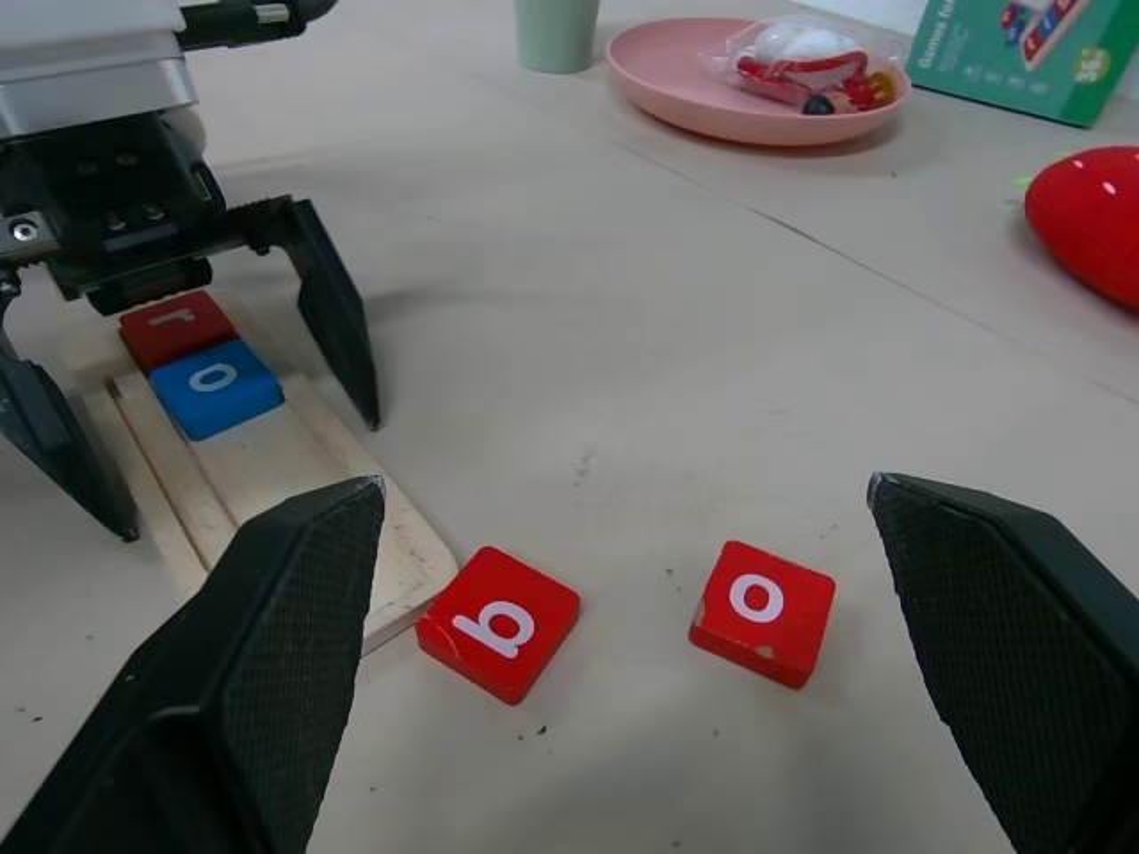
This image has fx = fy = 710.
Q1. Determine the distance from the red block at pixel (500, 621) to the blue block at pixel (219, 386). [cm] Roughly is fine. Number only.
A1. 12

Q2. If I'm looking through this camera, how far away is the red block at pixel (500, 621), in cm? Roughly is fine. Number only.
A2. 17

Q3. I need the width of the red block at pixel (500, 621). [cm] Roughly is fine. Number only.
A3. 3

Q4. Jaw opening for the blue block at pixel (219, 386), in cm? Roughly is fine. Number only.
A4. 3

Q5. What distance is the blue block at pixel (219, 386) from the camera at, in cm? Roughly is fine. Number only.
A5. 22

